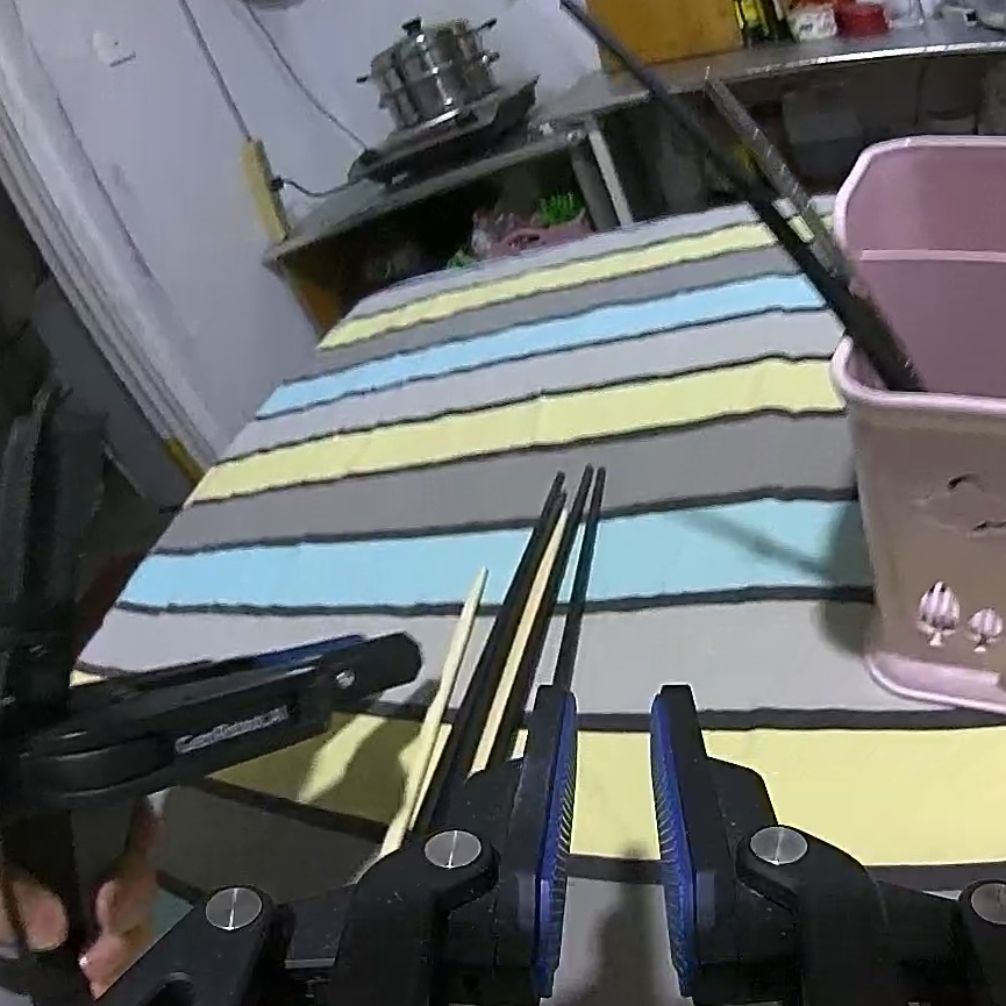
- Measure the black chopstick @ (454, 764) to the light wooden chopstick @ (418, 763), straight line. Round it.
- 2 centimetres
